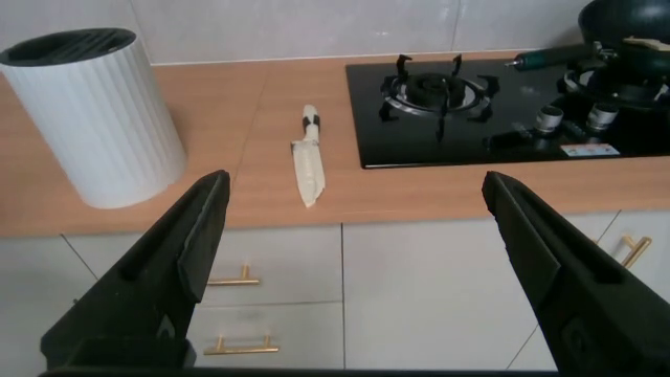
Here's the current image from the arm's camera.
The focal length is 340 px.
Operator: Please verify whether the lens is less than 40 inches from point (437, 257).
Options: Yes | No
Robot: Yes
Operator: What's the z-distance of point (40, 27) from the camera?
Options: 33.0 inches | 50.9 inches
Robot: 33.0 inches
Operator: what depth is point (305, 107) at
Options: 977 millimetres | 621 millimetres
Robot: 621 millimetres
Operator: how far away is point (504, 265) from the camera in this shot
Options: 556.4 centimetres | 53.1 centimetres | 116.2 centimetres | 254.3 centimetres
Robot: 53.1 centimetres
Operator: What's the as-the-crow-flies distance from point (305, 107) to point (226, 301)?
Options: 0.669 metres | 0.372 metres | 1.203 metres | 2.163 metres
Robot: 0.372 metres
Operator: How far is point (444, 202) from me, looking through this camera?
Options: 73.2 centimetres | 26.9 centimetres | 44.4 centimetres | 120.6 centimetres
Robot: 44.4 centimetres
